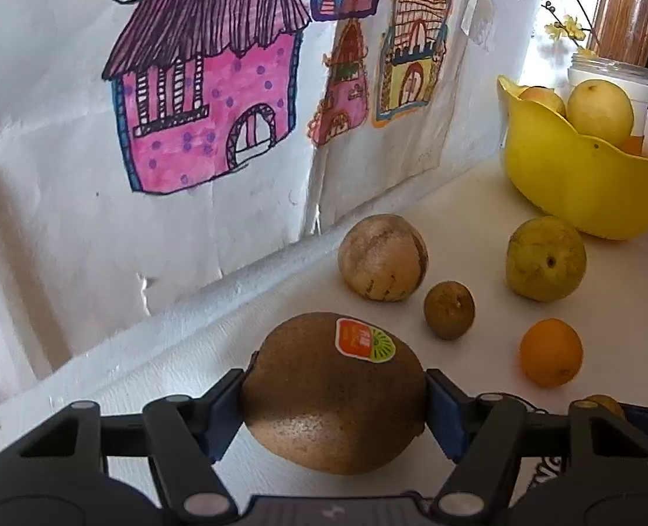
Seen from the camera, which is farther off, the spot at pixel (276, 56) or the spot at pixel (551, 154)? spot at pixel (551, 154)
How much distance lies between the spot at pixel (515, 304) and the spot at pixel (276, 56), point to point? [centimetres] Roughly is fine. Leave out the unit. 20
What distance separates the spot at pixel (534, 299) from the camera? [centimetres] Roughly is fine. Leave out the unit. 24
Tell me if the spot at pixel (515, 304) is farther away than the spot at pixel (536, 345). Return a boolean. True
How far is it from the spot at pixel (551, 154) over to the spot at pixel (314, 270)? [centimetres] Roughly is fine. Leave out the unit. 23
How far is the spot at pixel (314, 270) from where the picture was taken? [centimetres] Roughly is fine. Leave out the unit. 24
